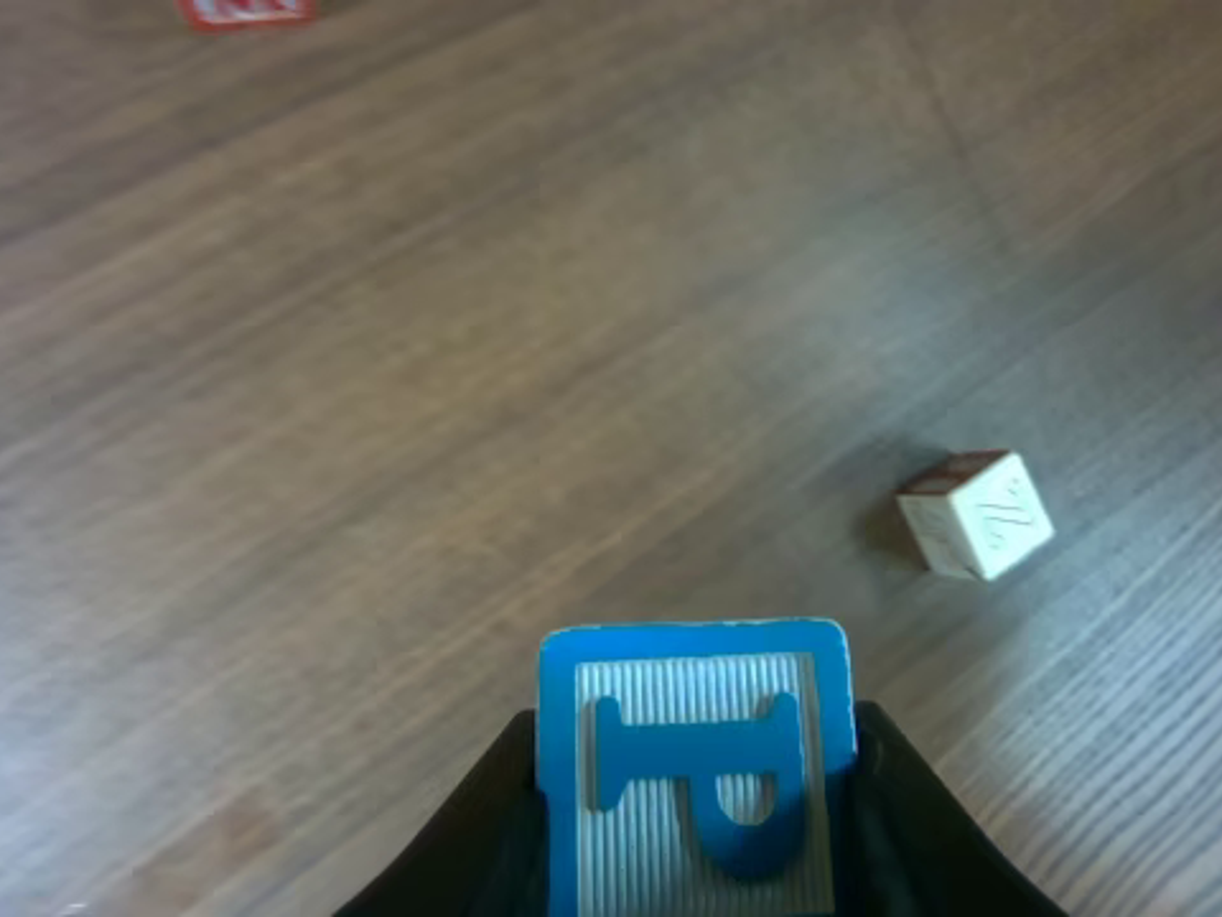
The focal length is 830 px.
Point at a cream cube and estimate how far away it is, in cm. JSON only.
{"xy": [971, 505], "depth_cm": 24.7}
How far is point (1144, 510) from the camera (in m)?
0.307
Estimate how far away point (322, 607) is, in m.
0.216
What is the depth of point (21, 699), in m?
0.195
